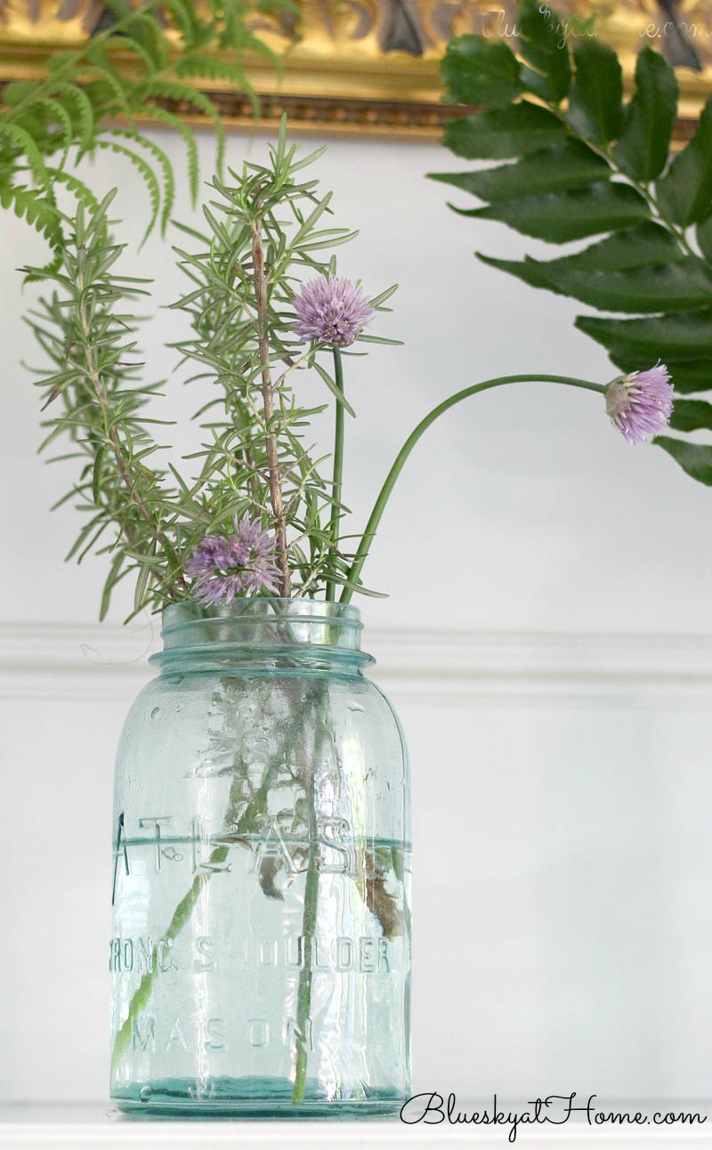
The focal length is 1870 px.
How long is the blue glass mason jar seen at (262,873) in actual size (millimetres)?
approximately 173 mm

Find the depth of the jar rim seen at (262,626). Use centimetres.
approximately 63.1 cm

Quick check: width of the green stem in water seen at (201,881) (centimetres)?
approximately 0.4 cm

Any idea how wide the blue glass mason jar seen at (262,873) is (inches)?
approximately 3.9 in

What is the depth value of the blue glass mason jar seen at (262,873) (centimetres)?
approximately 61.9 cm

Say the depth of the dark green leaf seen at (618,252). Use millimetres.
approximately 759 mm

